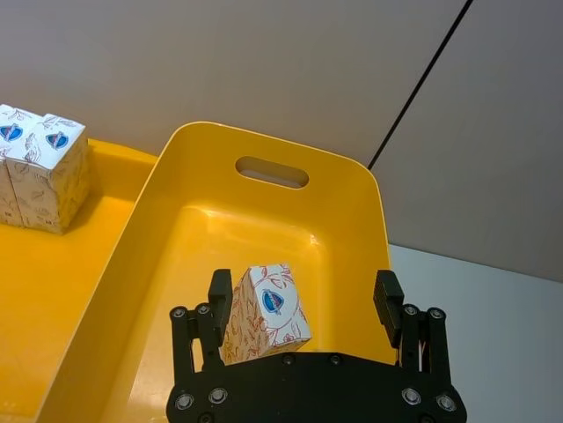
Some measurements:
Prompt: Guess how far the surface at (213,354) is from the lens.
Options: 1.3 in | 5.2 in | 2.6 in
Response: 5.2 in

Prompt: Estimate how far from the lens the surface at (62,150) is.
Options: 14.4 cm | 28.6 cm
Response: 28.6 cm

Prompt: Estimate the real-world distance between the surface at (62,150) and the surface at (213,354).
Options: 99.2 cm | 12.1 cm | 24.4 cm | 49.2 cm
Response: 24.4 cm

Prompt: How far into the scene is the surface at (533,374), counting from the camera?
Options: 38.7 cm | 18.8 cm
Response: 38.7 cm

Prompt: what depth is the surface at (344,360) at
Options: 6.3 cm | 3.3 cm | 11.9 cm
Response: 11.9 cm

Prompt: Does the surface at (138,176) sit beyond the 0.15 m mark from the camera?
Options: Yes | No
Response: Yes

